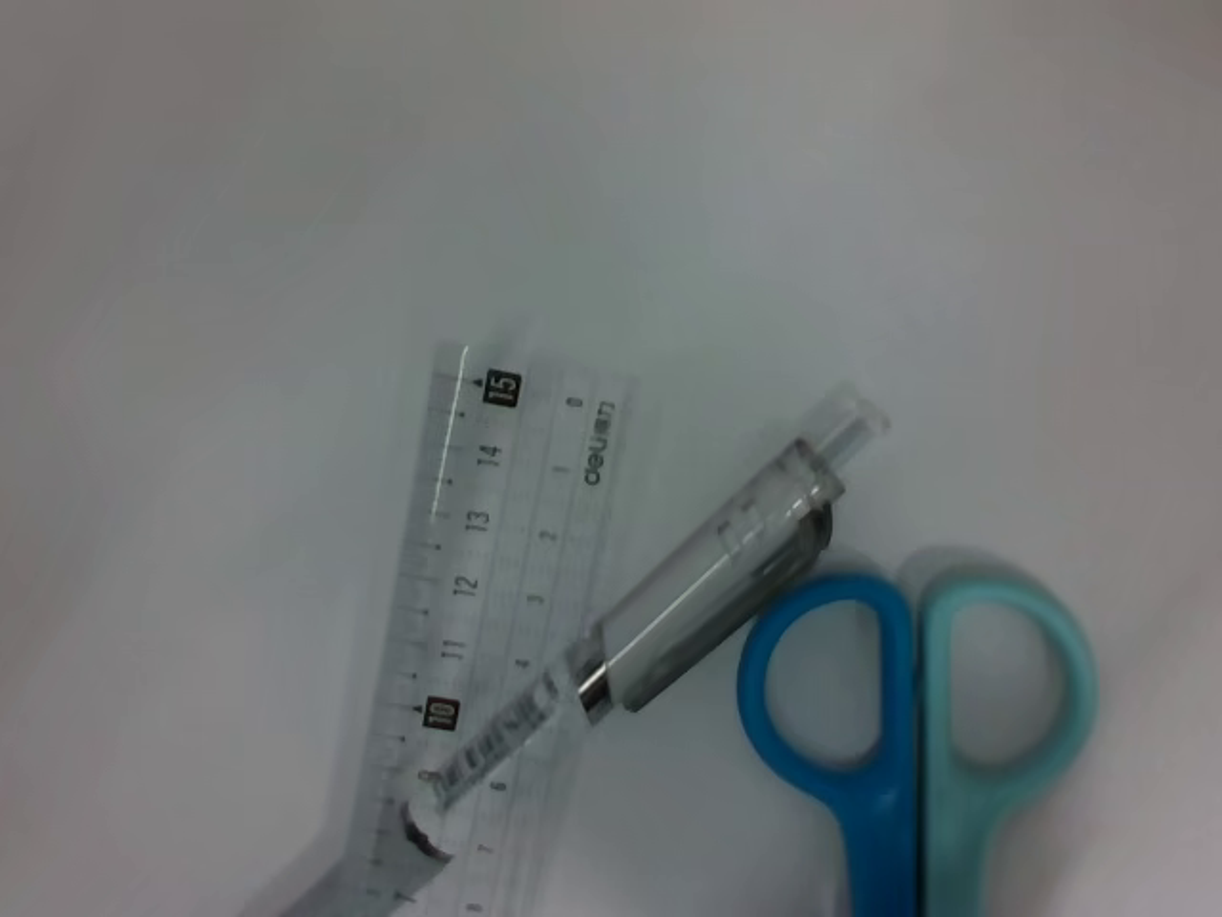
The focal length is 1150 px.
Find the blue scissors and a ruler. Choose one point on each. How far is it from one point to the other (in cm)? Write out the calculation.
Blue scissors: at (919, 826), depth ~ 17.4 cm
Ruler: at (520, 440), depth ~ 17.7 cm
Gap in the image plane ~ 8.3 cm
Depth gap = 17.7 - 17.4 = 0.3 cm
Total distance = sqrt(gap in the image plane**2 + depth gap**2) = sqrt(8.3**2 + 0.3**2) = 8.3 cm
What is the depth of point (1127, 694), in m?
0.18
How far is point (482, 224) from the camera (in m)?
0.18
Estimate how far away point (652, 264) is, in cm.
17.9
